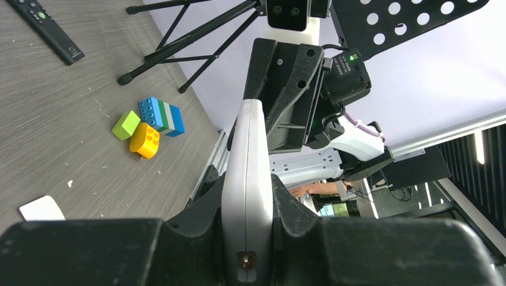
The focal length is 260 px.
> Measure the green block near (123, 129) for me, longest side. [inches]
Approximately 2.1 in
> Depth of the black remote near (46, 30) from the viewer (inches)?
Approximately 14.8 in
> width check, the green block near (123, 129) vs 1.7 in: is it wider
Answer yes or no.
No
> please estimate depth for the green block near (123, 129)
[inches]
Approximately 17.2 in
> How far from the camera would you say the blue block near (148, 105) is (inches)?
Approximately 20.6 in
